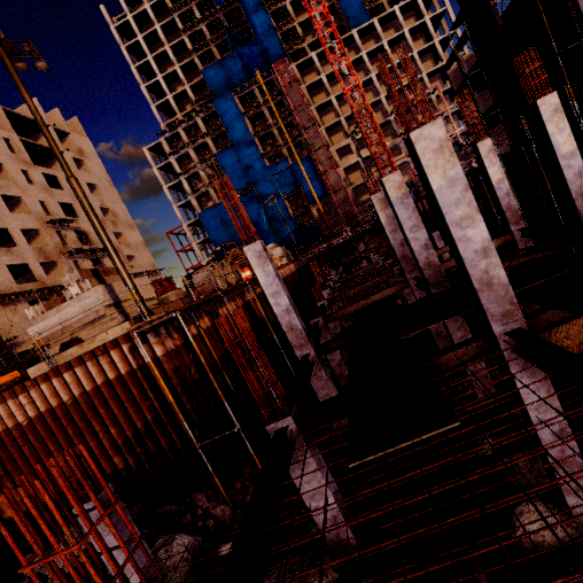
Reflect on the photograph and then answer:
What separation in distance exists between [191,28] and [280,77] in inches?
879

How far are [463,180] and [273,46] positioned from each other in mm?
76498

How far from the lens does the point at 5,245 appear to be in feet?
151

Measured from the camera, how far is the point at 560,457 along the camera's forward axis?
6.94m

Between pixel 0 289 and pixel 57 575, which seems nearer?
pixel 57 575

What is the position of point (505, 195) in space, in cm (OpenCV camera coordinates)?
(943, -421, 1547)

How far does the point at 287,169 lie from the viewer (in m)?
68.5

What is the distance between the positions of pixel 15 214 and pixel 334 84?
186ft

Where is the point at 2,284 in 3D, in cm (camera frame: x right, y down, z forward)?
(-2710, -69, 3715)

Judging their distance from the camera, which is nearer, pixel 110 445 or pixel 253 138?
pixel 110 445

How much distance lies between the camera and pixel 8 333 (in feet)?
115

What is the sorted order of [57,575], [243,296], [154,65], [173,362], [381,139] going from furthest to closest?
[154,65]
[243,296]
[173,362]
[381,139]
[57,575]

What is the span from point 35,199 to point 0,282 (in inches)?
550

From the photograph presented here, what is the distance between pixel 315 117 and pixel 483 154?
206 ft

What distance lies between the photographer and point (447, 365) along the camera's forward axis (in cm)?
731

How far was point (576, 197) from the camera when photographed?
10645 mm

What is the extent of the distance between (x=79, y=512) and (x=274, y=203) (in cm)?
6892

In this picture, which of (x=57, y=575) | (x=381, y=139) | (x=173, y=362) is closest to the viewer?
(x=57, y=575)

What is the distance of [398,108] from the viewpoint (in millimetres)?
6630

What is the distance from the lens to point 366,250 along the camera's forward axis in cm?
5641

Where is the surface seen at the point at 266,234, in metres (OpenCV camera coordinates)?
(-4.36, -10.77, 70.37)

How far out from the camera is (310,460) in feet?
25.3

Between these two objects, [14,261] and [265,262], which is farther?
[14,261]
